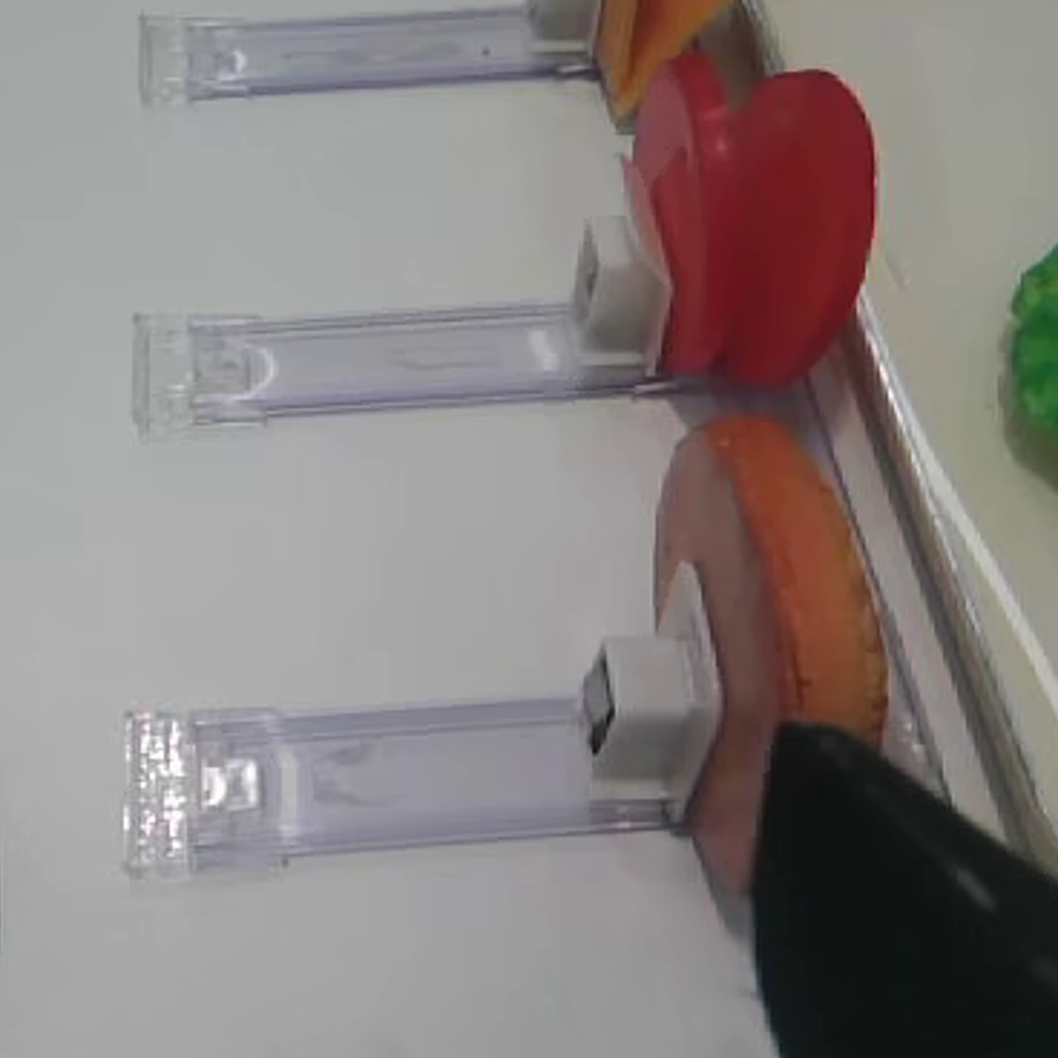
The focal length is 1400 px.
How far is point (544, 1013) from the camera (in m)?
0.301
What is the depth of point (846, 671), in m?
0.244
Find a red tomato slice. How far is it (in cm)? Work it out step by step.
Position in the image: (803, 142)
Opposite edges: (795, 376), (807, 72)
Size in the image = sqrt((807 - 795)^2 + (376 - 72)^2) = 304 px
Physical size: about 7.6 cm
Depth = focal length * physical size / size in the image = 1400 * 7.6 / 304 = 35.0 cm
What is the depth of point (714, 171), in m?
0.339
